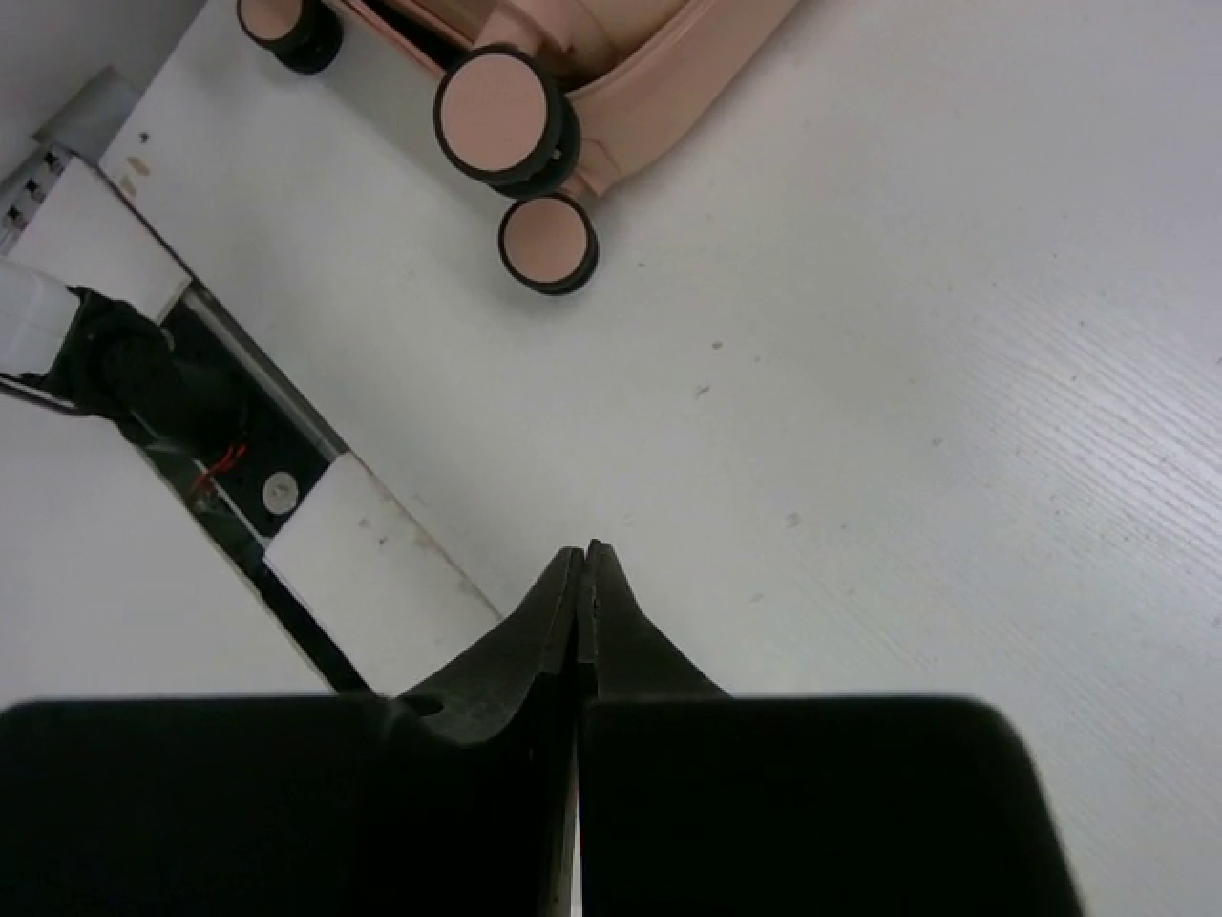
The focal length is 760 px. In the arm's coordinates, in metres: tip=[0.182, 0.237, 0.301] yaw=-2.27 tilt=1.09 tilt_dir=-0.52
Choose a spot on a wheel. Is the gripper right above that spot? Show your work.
Wheel: pixel (548, 239)
Spot straight below the gripper: (779, 589)
Offset right in the image ~ -0.106 m
Offset up in the image ~ 0.190 m
Image right, in the arm's axes = (cos(yaw), sin(yaw)) = (cos(-2.27), sin(-2.27)) = (-0.644, -0.765)
Image up, in the arm's axes = (-sin(yaw), cos(yaw)) = (0.765, -0.644)
Move = offset right * image right + offset up * image up = -0.106 * (-0.644, -0.765) + 0.190 * (0.765, -0.644) = (0.214, -0.041) m
Goal = tip + move = (0.182, 0.237) + (0.214, -0.041) = (0.396, 0.196) m
Distance to move = sqrt(0.214**2 + (-0.041)**2) = 0.218 m
Lined up (within 0.02 m)? 0.218 >= 0.02, so no
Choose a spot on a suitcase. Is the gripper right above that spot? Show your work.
Suitcase: pixel (596, 90)
Spot straight below the gripper: (779, 589)
Offset right in the image ~ -0.053 m
Offset up in the image ~ 0.223 m
Image right, in the arm's axes = (cos(yaw), sin(yaw)) = (cos(-2.27), sin(-2.27)) = (-0.644, -0.765)
Image up, in the arm's axes = (-sin(yaw), cos(yaw)) = (0.765, -0.644)
Move = offset right * image right + offset up * image up = -0.053 * (-0.644, -0.765) + 0.223 * (0.765, -0.644) = (0.205, -0.103) m
Goal = tip + move = (0.182, 0.237) + (0.205, -0.103) = (0.387, 0.134) m
Distance to move = sqrt(0.205**2 + (-0.103)**2) = 0.229 m
Lined up (within 0.02 m)? 0.229 >= 0.02, so no
